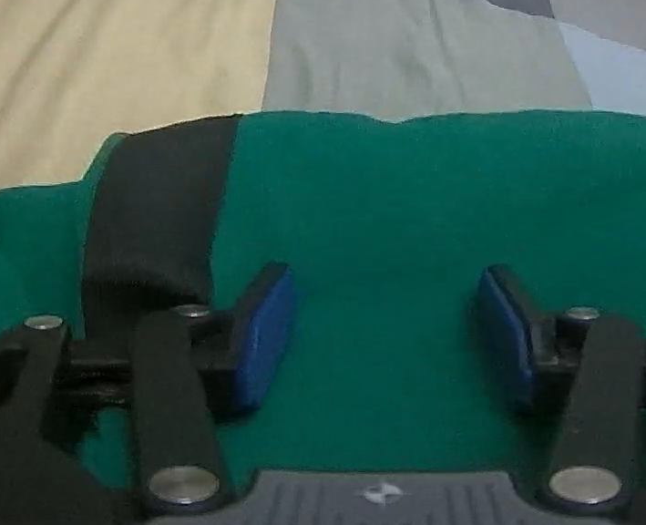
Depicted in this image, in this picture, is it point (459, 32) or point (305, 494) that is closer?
point (305, 494)

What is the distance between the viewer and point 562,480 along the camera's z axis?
6.4 centimetres

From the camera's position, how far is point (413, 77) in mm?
316

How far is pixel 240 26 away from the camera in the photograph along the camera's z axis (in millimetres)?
314

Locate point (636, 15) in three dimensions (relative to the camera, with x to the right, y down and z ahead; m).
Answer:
(0.203, -0.154, 0.390)

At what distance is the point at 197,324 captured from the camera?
0.11 m

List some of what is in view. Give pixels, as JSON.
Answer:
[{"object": "green shirt", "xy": [388, 209]}]

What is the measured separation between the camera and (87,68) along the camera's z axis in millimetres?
275

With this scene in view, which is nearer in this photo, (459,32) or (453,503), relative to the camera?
(453,503)

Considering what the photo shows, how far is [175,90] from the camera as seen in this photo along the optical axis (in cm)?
28.1

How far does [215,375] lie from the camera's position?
102 millimetres

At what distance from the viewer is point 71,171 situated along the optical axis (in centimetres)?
24.4

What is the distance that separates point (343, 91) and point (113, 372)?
0.23 m

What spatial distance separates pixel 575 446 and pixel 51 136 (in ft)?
0.77

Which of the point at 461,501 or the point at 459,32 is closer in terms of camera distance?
the point at 461,501

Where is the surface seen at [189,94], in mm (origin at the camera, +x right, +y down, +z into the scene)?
(-58, -70, 281)

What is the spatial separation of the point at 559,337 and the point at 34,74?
9.65 inches

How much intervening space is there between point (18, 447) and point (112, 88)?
0.23m
